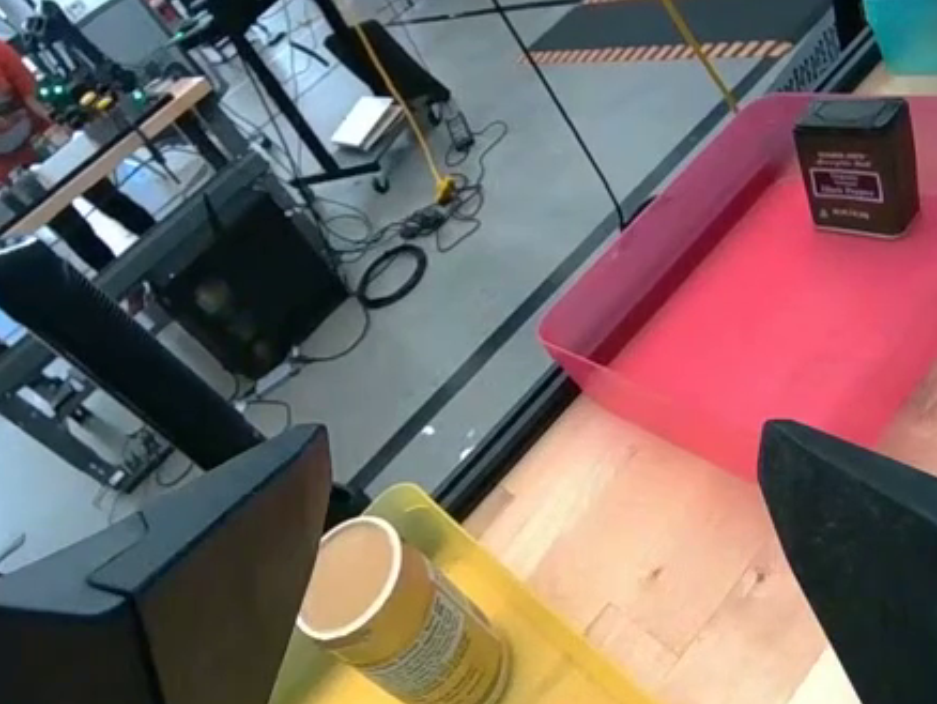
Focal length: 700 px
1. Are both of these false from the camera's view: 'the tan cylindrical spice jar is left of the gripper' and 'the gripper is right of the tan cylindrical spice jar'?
no
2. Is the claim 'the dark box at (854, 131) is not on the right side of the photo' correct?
no
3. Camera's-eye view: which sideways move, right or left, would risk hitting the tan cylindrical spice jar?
left
